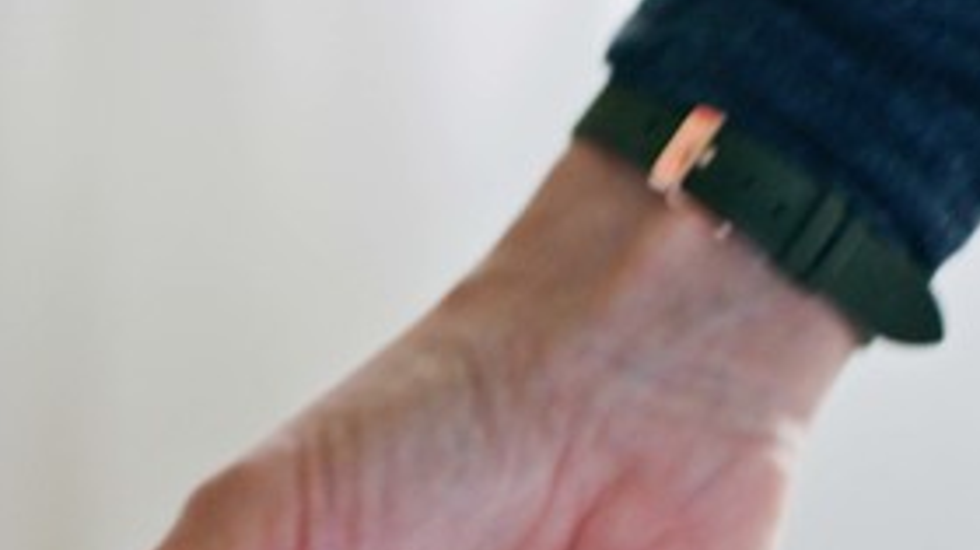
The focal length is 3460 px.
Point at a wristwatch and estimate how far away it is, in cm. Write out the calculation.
Location: (771, 208)
Edge pixels: (596, 96), (943, 327)
Apparent size = √((943 - 596)² + (327 - 96)²) = 417 px
Physical size ≈ 6.5 cm
Distance from the camera = focal length × physical size / apparent size = 3460 × 6.5 / 417 = 53.9 cm
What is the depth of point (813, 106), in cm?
52.9
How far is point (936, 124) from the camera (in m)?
0.528
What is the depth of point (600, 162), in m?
0.559
